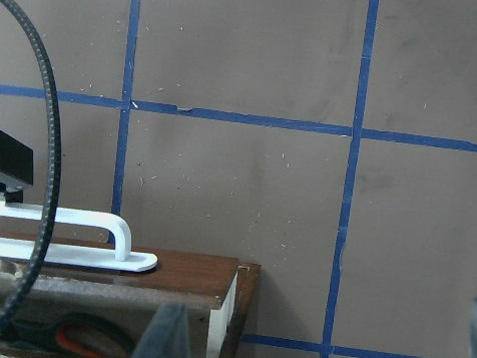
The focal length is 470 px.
1. State whether the scissors near (84,335) appears left or right of the gripper.
A) right
B) left
B
2. Along the approach axis, how far is the scissors near (84,335) ahead of the jaws?
A) 42.8 centimeters
B) 28.6 centimeters
C) 12.7 centimeters
D) 19.1 centimeters
D
